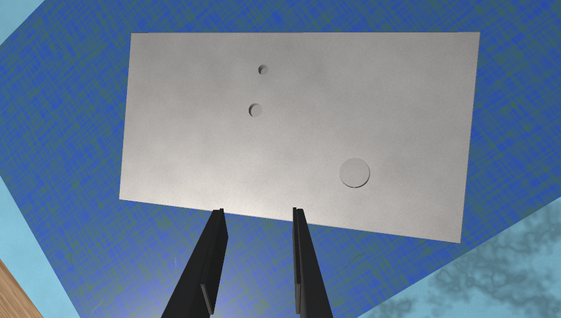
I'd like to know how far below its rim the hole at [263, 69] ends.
6 mm

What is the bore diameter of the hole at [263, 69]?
6 mm

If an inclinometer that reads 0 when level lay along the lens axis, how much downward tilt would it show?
79°

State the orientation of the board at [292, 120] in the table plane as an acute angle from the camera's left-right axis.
5°

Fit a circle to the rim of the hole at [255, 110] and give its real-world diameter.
8 mm

